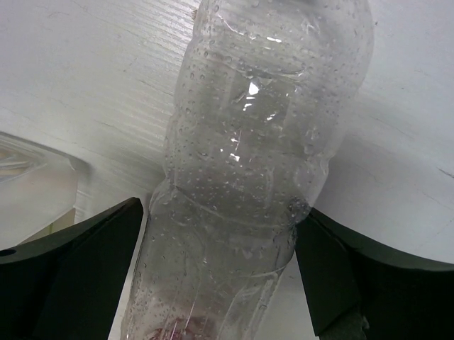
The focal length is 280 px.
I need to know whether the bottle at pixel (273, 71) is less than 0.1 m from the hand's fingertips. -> Yes
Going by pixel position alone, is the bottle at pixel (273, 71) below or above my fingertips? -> Above
